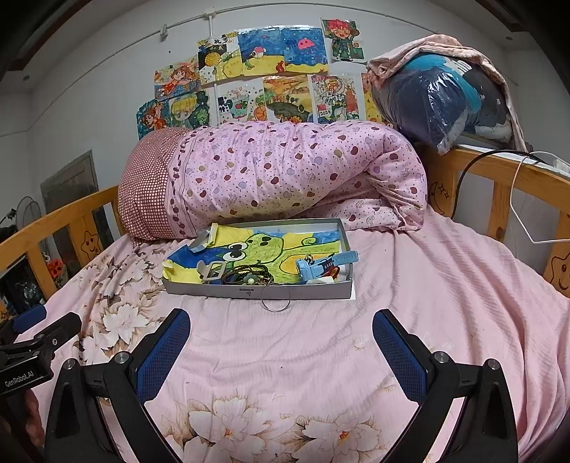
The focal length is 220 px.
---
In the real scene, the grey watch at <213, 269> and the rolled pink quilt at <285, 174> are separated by 10 inches, point to point.
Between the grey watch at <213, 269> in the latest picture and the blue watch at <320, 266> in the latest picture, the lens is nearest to the blue watch.
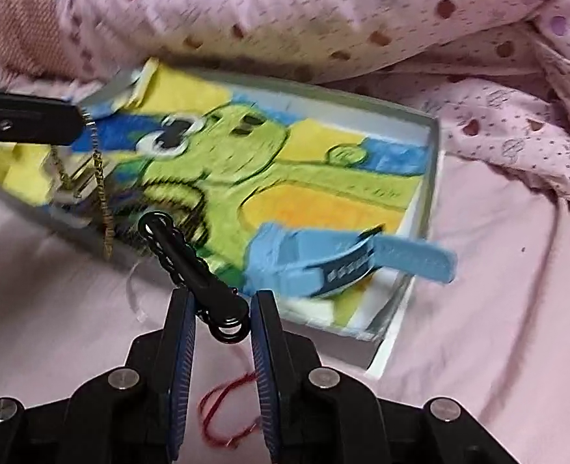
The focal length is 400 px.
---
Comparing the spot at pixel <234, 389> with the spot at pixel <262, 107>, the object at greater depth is the spot at pixel <262, 107>.
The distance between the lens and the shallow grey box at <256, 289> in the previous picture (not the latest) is 13 inches.
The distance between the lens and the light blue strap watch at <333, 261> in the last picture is 8 inches.
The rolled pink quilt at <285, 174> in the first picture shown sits 19 inches from the camera.
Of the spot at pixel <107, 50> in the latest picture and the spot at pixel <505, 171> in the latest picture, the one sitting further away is the spot at pixel <107, 50> in the latest picture.
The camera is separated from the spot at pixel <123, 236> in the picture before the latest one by 24 inches.
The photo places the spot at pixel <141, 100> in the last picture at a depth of 16 inches.
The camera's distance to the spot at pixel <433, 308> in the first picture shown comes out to 10 inches.
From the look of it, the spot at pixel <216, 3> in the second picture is 13 inches from the camera.
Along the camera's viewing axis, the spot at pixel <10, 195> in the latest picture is 10 inches out.
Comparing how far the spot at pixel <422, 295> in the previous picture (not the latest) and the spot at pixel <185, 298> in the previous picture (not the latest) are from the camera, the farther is the spot at pixel <185, 298> in the previous picture (not the latest).
